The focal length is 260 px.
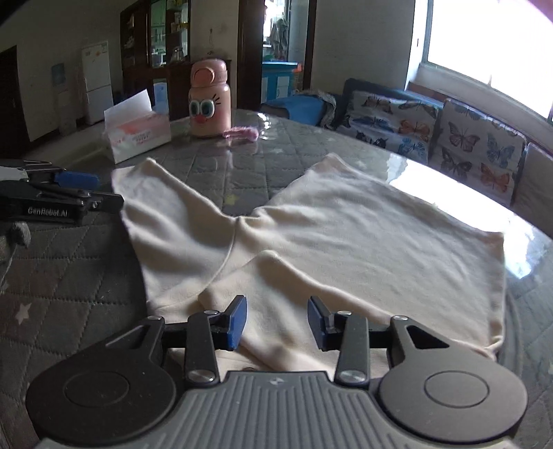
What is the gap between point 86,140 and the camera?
270.8 cm

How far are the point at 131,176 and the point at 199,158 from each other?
0.366 ft

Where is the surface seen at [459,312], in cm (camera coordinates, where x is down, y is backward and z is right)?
(6.7, -18.4, 16.8)

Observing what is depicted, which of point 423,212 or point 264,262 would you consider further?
point 423,212

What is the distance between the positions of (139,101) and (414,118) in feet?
5.09

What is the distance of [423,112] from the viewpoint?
1284mm

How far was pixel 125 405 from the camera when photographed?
41 millimetres

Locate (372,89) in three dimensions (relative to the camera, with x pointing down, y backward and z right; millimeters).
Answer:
(-1051, -1496, 675)

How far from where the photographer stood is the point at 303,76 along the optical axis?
73.52 inches

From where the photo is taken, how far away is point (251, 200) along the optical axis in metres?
0.29

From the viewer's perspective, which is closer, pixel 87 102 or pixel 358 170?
pixel 358 170

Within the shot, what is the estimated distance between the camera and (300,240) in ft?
0.81

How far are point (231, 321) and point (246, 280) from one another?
0.10 m

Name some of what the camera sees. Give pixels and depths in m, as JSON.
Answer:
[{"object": "cream long-sleeved garment", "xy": [346, 235], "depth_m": 0.256}, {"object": "pink cartoon-face bottle", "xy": [209, 100], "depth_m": 0.406}, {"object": "quilted grey table", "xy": [69, 269], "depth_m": 0.197}, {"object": "pink strap", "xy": [242, 134], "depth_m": 0.438}, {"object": "tissue pack", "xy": [137, 133], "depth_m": 0.375}]

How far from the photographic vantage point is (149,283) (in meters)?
0.18

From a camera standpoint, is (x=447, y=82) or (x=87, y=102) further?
(x=87, y=102)

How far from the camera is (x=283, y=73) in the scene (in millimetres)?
2961

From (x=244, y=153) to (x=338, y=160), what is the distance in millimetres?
150
